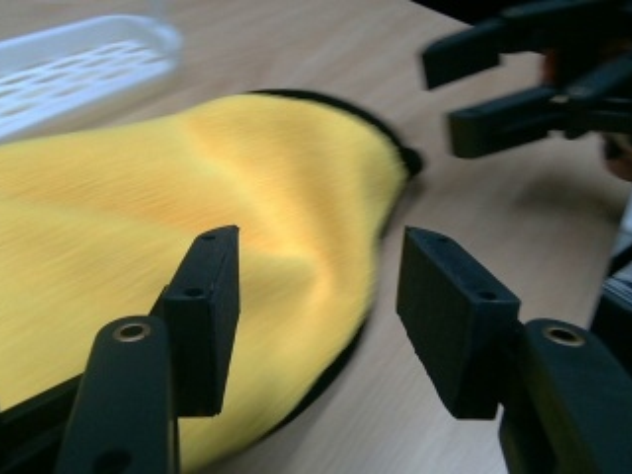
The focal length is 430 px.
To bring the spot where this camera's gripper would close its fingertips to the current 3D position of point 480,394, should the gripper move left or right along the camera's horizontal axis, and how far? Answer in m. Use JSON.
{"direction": "right", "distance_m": 0.029}

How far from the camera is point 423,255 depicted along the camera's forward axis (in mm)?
91

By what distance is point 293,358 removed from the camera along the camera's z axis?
162 mm

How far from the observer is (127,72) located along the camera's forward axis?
267 mm

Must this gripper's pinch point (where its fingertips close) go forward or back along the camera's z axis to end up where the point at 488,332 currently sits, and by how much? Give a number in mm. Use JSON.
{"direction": "back", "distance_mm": 40}

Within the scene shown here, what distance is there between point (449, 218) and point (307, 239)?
0.09 meters

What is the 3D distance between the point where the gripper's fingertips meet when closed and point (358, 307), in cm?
7.6

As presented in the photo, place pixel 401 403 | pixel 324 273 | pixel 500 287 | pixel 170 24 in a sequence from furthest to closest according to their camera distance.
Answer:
pixel 170 24, pixel 324 273, pixel 401 403, pixel 500 287

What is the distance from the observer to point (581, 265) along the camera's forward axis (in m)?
0.25

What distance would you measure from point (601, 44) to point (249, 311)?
8.06 inches

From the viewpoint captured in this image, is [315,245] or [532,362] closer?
[532,362]

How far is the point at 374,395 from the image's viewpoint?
6.83 inches

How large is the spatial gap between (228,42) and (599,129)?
0.27 metres

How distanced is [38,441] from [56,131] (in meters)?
0.22

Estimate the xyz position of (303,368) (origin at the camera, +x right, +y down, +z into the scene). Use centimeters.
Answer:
(-0.5, 4.9, 16.1)

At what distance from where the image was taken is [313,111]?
21.9 cm

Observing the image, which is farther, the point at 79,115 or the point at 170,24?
the point at 170,24

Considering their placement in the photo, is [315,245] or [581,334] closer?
[581,334]

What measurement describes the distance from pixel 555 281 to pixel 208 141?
7.74 inches

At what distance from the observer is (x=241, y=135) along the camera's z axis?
220 millimetres

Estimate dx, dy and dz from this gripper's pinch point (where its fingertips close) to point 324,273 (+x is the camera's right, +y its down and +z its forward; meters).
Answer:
(0.004, 0.009, 0.081)

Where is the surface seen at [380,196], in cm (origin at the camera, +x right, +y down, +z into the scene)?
(3.2, -2.0, 21.9)

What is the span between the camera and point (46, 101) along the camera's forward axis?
9.15 inches

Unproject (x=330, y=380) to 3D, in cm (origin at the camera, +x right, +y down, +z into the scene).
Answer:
(0.6, 5.7, 17.3)

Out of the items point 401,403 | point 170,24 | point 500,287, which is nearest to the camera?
point 500,287

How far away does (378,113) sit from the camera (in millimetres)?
310

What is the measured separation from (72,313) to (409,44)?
1.197 ft
